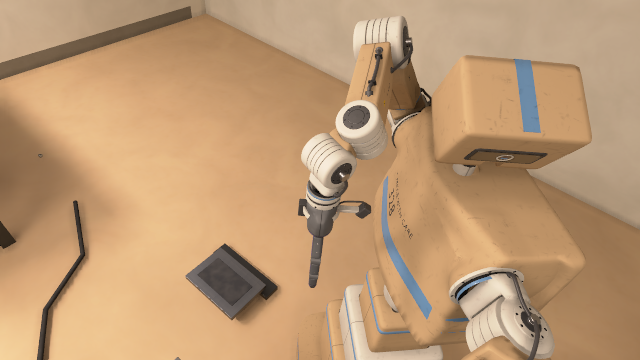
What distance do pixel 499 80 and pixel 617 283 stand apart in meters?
2.245

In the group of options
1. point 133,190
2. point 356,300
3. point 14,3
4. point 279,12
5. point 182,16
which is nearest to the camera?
point 356,300

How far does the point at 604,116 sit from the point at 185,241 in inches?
97.44

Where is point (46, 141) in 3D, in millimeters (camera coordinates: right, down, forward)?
(-1753, -247, 2480)

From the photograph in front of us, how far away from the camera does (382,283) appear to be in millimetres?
1072

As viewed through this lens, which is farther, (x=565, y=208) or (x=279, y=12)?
(x=279, y=12)

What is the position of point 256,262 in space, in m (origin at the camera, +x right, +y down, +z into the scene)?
(-0.330, 0.428, 2.009)

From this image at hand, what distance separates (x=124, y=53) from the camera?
3.321 meters

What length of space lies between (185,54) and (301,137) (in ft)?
4.838

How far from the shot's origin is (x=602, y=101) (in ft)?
7.266

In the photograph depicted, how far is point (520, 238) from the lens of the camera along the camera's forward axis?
24.08 inches

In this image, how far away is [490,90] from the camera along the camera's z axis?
52.8 centimetres

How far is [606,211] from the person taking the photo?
2520mm

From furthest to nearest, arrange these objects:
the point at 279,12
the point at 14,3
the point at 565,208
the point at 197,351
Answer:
the point at 279,12 → the point at 14,3 → the point at 565,208 → the point at 197,351

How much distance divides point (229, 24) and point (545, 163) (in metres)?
3.849

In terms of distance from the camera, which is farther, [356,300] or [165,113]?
[165,113]

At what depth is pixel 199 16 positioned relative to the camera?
396.8cm

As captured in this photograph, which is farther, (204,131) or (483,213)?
(204,131)

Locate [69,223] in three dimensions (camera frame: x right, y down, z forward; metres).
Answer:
(-1.336, 0.232, 2.063)

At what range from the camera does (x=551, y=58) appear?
7.427ft

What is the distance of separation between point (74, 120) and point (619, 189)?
357.9cm

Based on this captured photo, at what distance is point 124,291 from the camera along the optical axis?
71.99 inches

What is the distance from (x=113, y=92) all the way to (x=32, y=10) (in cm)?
80.1
